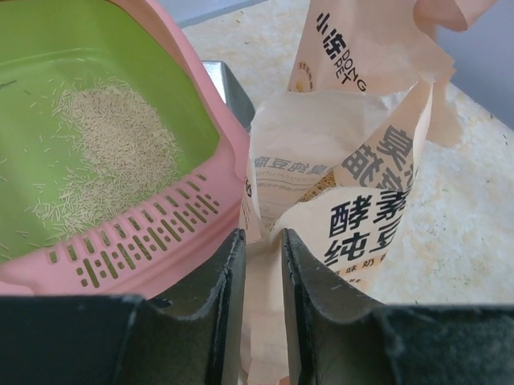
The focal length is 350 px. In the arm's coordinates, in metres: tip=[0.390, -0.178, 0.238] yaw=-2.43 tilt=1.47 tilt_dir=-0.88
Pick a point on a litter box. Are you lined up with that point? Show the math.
Litter box: at (10, 48)
Going straight down, the gripper lands at: (260, 243)
Error right in the picture ≈ -0.270 m
Error up in the picture ≈ 0.299 m
Picture right, in the arm's axes = (cos(yaw), sin(yaw)) = (cos(-2.43), sin(-2.43)) = (-0.757, -0.653)
Picture up, in the arm's axes = (-sin(yaw), cos(yaw)) = (0.653, -0.757)
Move = error right × picture right + error up × picture up = -0.270 × (-0.757, -0.653) + 0.299 × (0.653, -0.757) = (0.400, -0.050) m
Target = tip + move = (0.390, -0.178) + (0.400, -0.050) = (0.790, -0.228) m
Length of the move = √(0.400² + (-0.050)²) = 0.403 m
Lined up (within 0.02 m)? 0.403 ≥ 0.02, so no
